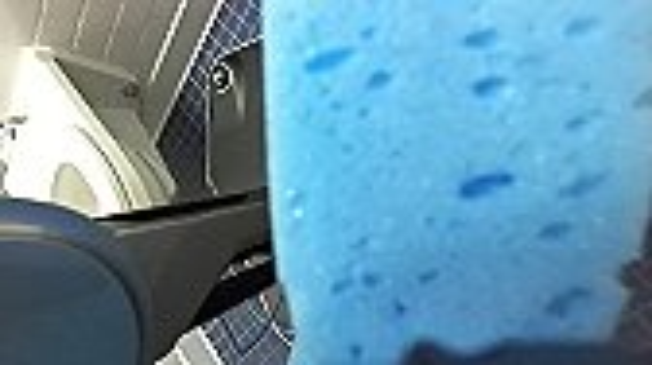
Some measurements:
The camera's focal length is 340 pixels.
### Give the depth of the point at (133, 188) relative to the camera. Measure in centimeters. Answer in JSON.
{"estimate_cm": 69.9}

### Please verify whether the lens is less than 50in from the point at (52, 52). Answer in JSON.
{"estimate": true}

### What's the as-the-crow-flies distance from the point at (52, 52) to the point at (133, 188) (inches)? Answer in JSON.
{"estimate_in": 16.6}

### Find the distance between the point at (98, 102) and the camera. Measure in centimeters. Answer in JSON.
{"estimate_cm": 89.4}

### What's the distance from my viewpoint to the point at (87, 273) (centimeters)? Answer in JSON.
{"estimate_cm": 13.9}

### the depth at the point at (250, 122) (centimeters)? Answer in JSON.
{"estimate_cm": 62.2}

